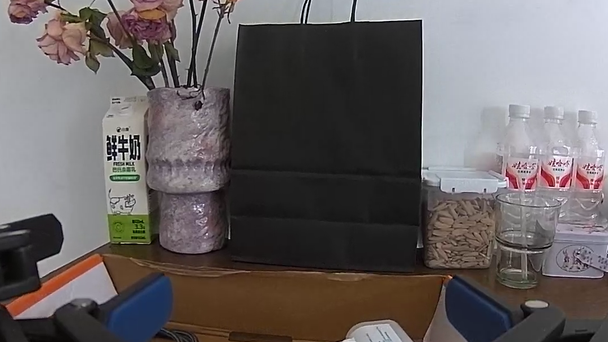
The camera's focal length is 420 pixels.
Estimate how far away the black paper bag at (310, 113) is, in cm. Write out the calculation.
Real span ≈ 24.5 cm
Edges: (232, 111), (421, 118)
Apparent span = √((421 − 232)² + (118 − 111)²) = 189 px
Distance from the camera = focal length × real span ÷ apparent span = 420 × 24.5 ÷ 189 = 54.4 cm
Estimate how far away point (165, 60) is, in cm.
56.0
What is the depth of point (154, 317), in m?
0.115
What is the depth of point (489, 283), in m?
0.487
